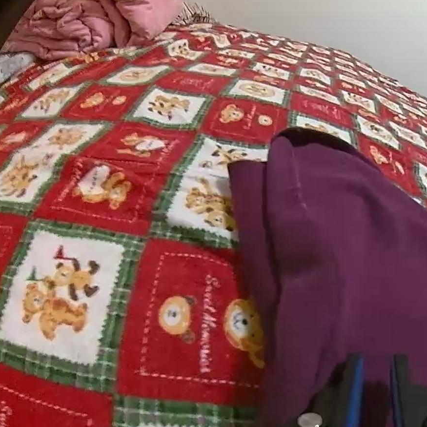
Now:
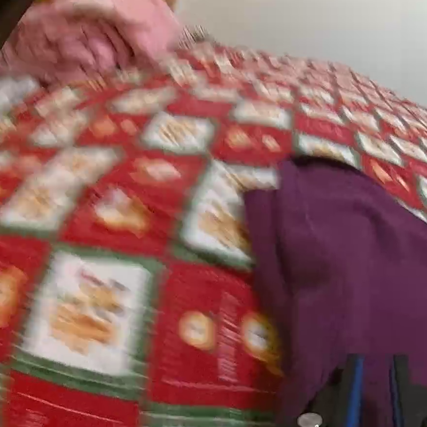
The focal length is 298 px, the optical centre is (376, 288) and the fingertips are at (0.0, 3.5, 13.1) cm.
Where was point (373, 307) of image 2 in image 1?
[367, 297]
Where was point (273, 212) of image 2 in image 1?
[264, 192]
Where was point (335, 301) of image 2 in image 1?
[327, 289]
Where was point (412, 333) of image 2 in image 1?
[409, 325]
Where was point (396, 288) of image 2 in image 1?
[393, 276]
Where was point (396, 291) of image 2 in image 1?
[394, 278]
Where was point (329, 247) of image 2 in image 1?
[322, 230]
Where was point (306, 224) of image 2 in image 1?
[300, 206]
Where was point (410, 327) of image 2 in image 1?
[408, 318]
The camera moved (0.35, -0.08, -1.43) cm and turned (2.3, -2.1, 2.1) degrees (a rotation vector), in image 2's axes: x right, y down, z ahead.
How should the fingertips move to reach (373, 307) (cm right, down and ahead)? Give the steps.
In image 1: (367, 297)
Lens distortion: small
Without the rotation = (367, 297) rotated by (-2.3, 2.1, -2.1) degrees = (378, 309)
Shift in x = 378 - 373 = 5 px, too small to triangulate
Estimated depth ~ 18.1 cm
Right of the camera = (x - centre x) * depth / focal length = (373 - 376) * 18.1 / 298 = -0.2 cm
Down from the camera = (y - centre y) * depth / focal length = (307 - 288) * 18.1 / 298 = 1.2 cm
From the fingertips = (right, down, depth) - fingertips = (-0.2, 1.2, 18.1) - (0.0, 3.5, 13.1) = (-0.2, -2.3, 5.0) cm
Is that point where the fingertips would close? no
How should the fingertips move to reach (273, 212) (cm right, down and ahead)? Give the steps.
In image 1: (264, 192)
Lens distortion: too large to triangulate
Estimated depth ~ 20.8 cm
Right of the camera ~ -7.7 cm
Down from the camera ~ -5.6 cm
From the fingertips = (right, down, depth) - fingertips = (-7.7, -5.6, 20.8) - (0.0, 3.5, 13.1) = (-7.7, -9.1, 7.7) cm
Is that point where the fingertips would close? no
